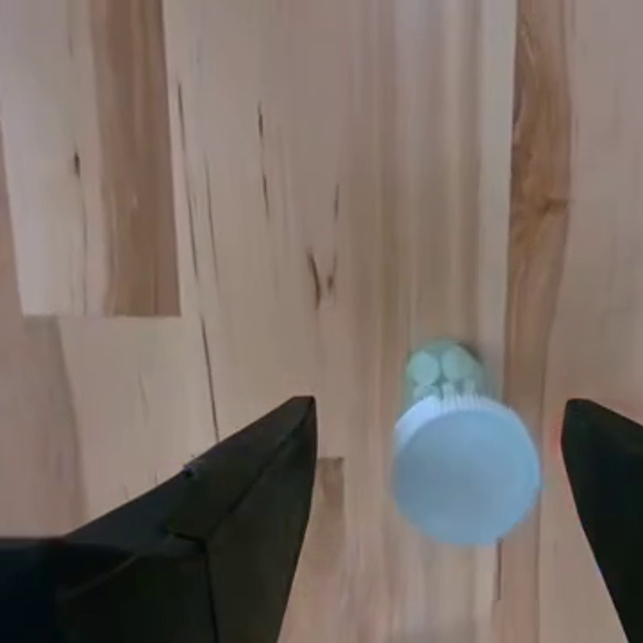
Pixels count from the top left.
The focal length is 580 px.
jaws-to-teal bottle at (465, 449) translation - Right 0.1in; down 0.0in; back 0.3in.
